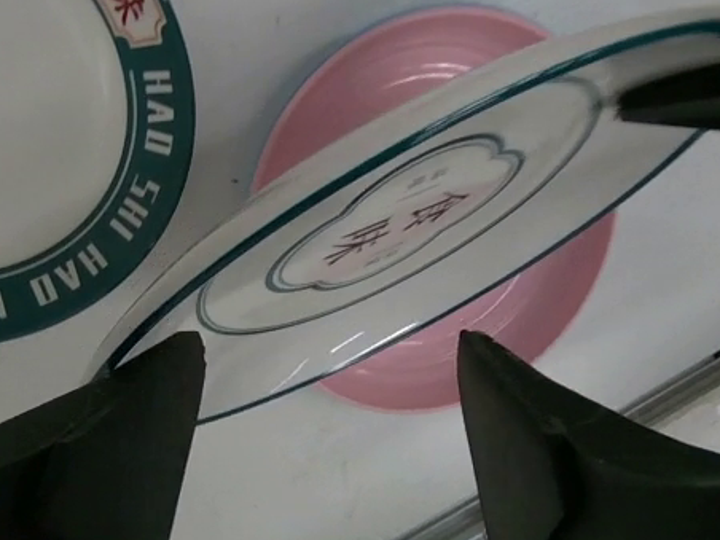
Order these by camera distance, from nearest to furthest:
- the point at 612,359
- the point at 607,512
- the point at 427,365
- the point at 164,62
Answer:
the point at 607,512
the point at 164,62
the point at 427,365
the point at 612,359

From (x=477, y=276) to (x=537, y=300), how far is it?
127 mm

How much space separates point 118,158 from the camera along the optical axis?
0.266m

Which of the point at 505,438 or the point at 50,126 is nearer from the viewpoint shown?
the point at 505,438

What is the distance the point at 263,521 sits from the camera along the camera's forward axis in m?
0.372

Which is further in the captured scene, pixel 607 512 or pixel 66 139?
pixel 66 139

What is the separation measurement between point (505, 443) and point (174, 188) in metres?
0.202

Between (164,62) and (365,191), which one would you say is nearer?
(365,191)

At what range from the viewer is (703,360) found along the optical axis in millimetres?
452

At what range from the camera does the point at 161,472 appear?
119 millimetres

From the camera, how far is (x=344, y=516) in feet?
1.286

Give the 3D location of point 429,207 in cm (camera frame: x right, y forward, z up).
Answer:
(2.1, 19.0, 1.9)

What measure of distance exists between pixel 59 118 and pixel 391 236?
156 mm

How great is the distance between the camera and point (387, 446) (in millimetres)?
382

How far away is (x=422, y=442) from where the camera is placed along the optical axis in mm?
391

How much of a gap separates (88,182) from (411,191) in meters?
0.163

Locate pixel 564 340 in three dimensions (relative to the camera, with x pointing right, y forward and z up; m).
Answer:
(0.130, 0.398, -0.045)

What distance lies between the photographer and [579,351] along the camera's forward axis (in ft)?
1.332

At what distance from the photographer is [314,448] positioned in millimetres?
364

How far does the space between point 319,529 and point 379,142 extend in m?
0.332

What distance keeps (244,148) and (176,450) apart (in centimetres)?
18.5

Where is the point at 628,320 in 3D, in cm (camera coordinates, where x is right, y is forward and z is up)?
(17.7, 41.1, -3.4)

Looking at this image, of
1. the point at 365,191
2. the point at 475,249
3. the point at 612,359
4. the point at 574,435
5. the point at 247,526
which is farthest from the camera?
the point at 612,359
